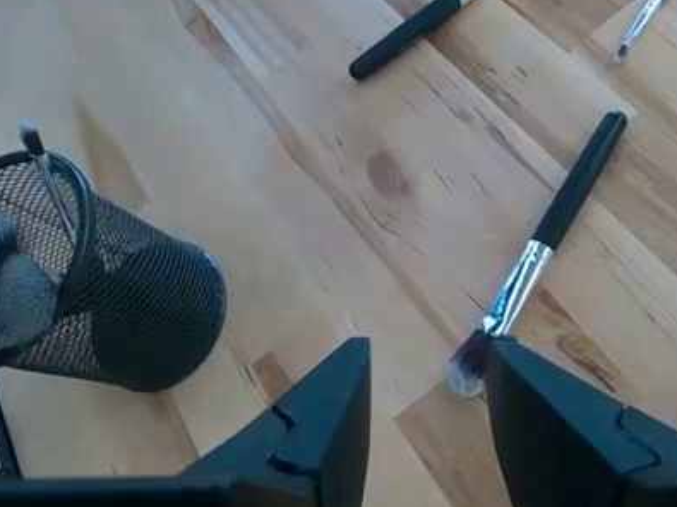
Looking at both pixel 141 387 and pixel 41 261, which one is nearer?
pixel 41 261

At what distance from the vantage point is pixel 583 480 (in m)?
0.064

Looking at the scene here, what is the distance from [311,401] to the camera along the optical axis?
0.249 feet

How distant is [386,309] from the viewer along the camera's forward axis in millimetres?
261

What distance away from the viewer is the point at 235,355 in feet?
0.928

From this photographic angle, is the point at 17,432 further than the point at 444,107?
Yes

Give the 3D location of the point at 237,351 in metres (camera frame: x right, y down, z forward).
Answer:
(-0.050, 0.049, 0.283)

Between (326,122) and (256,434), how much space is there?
0.864ft

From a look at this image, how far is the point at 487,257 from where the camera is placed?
252mm

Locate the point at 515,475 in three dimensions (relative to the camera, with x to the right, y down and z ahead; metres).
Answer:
(0.028, 0.036, 0.086)

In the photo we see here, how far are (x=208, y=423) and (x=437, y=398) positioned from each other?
0.114 metres

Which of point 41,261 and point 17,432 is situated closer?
point 41,261

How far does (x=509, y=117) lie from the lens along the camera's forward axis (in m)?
0.273

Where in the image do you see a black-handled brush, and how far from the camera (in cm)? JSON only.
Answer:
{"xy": [545, 247], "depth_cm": 23.5}

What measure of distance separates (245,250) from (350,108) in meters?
0.097

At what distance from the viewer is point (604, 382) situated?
0.216 metres

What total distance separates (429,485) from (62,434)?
199 mm

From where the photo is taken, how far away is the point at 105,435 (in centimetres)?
29.3
